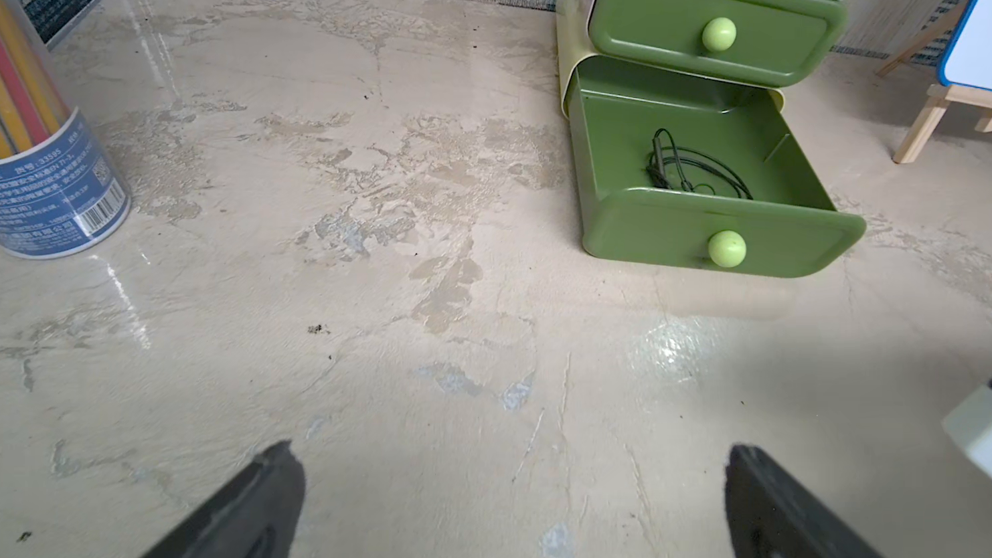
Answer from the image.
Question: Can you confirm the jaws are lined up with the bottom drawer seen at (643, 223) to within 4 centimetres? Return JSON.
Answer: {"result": false}

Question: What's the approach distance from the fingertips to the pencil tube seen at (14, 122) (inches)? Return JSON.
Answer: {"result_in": 6}

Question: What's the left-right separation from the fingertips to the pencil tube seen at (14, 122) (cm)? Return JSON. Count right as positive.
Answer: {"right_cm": -24}

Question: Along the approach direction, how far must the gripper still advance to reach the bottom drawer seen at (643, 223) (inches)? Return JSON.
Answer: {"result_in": 8}

